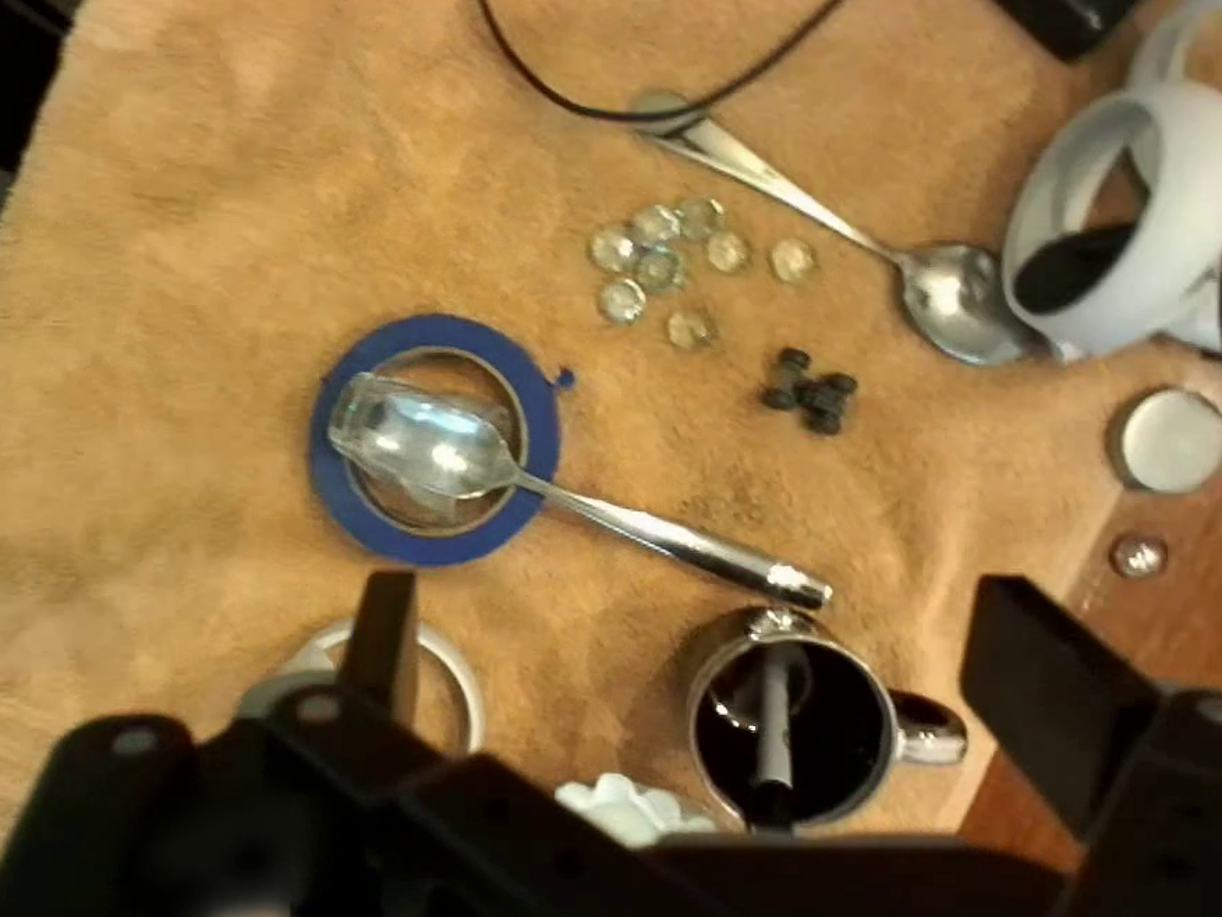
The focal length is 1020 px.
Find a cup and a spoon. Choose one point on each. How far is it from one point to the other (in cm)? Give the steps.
Cup: at (868, 726), depth ≈ 38.0 cm
Spoon: at (404, 429), depth ≈ 40.8 cm
Gap across the image ≈ 20.8 cm
Depth gap = 40.8 - 38.0 = 2.8 cm
Distance = √(gap across the image² + depth gap²) = √(20.8² + 2.8²) = 21.0 cm
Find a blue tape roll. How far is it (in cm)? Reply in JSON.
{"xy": [435, 332], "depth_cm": 43.2}
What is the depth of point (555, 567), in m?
0.457
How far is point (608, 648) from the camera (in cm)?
45.7
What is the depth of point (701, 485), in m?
0.445
